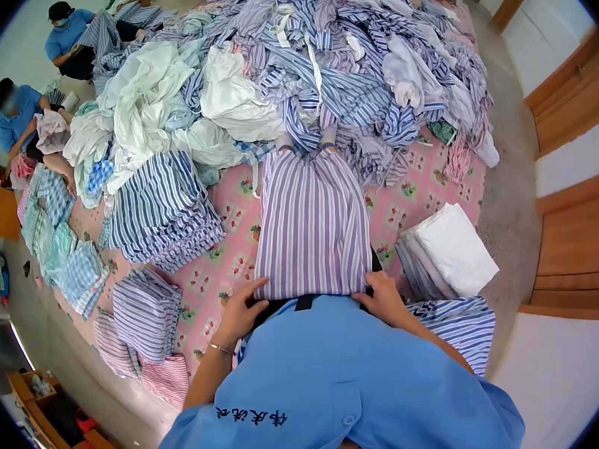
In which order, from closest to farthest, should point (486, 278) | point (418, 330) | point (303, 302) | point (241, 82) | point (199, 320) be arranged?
point (418, 330), point (303, 302), point (486, 278), point (241, 82), point (199, 320)

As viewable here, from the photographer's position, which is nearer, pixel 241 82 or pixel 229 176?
pixel 241 82

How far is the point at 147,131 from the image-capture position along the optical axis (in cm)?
73.0

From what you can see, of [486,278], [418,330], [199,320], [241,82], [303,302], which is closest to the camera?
[418,330]

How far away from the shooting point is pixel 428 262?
0.67 meters

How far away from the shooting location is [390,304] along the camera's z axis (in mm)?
394

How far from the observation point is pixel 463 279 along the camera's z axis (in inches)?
23.03

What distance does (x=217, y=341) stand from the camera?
0.36 m

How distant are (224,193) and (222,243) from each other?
0.20 metres

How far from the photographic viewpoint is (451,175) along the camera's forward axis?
906 mm

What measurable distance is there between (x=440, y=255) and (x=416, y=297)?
269 mm

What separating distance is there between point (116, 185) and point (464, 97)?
165.1cm

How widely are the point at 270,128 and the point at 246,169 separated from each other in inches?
7.98

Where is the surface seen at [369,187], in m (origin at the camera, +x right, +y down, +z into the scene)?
(0.285, -0.150, 0.895)

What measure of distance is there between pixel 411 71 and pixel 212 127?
770mm

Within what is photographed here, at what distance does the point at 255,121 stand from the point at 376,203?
22.39 inches

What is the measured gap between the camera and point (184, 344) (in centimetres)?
81.2

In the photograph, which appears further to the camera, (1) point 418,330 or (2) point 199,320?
(2) point 199,320

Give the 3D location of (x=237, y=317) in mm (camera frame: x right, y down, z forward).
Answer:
(-116, 175, 394)

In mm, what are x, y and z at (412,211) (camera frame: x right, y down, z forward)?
(479, -55, 890)

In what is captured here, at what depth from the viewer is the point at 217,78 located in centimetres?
77.6

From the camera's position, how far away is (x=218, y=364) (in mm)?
347
